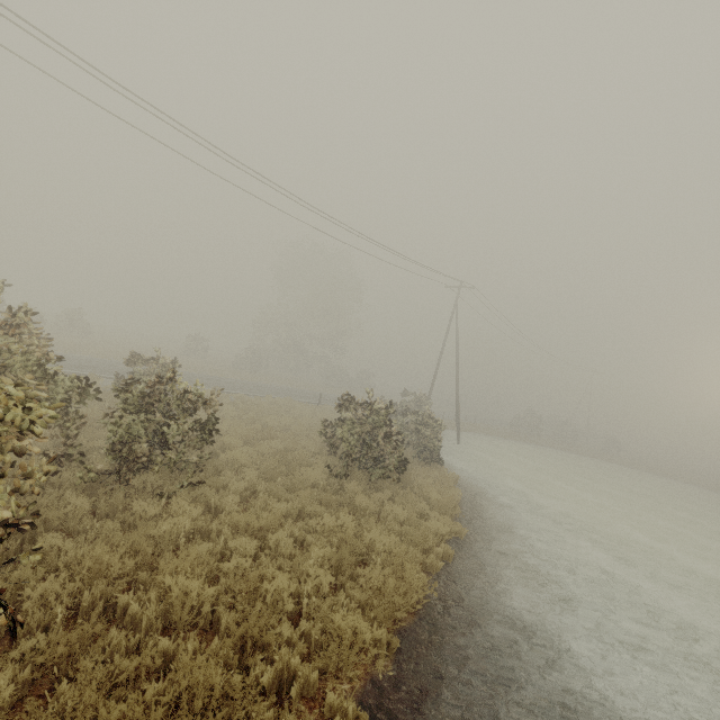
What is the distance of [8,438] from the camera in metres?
4.12

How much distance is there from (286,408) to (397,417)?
6901mm

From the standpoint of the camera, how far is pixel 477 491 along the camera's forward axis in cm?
1486

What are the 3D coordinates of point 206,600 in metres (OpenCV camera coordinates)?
(-1.98, 3.10, 4.64)

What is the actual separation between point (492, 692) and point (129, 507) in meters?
6.57

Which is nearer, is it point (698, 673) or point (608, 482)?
point (698, 673)

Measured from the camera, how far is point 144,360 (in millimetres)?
12469

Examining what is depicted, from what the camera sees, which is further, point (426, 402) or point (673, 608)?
point (426, 402)

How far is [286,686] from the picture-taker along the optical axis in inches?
161

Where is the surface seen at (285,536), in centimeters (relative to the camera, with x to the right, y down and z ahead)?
(-136, 320, 655)

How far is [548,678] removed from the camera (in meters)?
5.36

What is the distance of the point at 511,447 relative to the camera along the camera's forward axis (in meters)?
33.9

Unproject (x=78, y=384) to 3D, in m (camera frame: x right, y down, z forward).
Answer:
(-5.64, 0.48, 7.20)

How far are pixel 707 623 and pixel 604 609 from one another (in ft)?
9.85

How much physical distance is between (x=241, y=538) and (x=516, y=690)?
4603 mm

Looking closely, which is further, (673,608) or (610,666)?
(673,608)

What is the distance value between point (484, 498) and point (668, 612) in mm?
5971

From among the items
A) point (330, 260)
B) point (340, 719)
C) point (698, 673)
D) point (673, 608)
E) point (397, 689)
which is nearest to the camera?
point (340, 719)

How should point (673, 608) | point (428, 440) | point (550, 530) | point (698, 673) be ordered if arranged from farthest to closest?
point (428, 440) > point (550, 530) > point (673, 608) > point (698, 673)

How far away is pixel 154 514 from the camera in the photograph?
683cm
